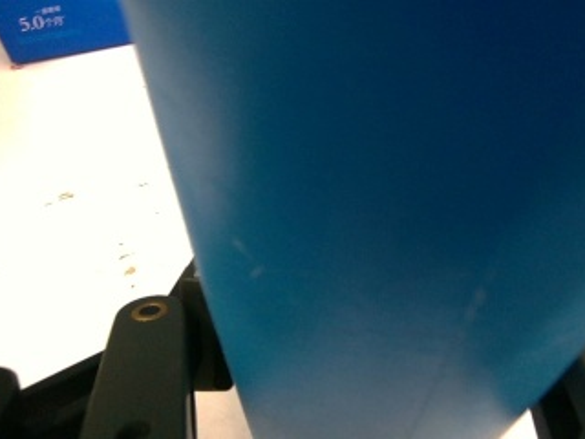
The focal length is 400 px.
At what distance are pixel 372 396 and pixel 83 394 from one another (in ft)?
0.163

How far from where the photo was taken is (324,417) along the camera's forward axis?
7.1cm

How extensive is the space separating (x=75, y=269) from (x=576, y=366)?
206 mm

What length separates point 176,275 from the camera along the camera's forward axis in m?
0.197

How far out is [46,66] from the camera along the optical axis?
34.6cm

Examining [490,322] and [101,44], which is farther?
[101,44]

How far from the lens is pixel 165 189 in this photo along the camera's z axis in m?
0.239

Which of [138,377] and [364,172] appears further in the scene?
[138,377]

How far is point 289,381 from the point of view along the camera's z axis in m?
0.067

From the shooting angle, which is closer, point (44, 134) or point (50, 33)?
point (44, 134)

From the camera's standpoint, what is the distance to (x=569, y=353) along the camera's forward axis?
2.36 inches

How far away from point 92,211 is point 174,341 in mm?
184

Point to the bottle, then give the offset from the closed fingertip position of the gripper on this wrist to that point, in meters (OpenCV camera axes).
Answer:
[414,211], offset (0.000, -0.007, -0.071)

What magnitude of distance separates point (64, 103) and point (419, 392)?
33.1 centimetres

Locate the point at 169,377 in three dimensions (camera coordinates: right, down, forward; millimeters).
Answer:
(-19, 25, 63)

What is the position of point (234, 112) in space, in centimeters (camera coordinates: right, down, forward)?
(-0.6, -1.0, 3.9)

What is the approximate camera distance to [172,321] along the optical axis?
2.99 inches

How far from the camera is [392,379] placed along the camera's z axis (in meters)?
0.061
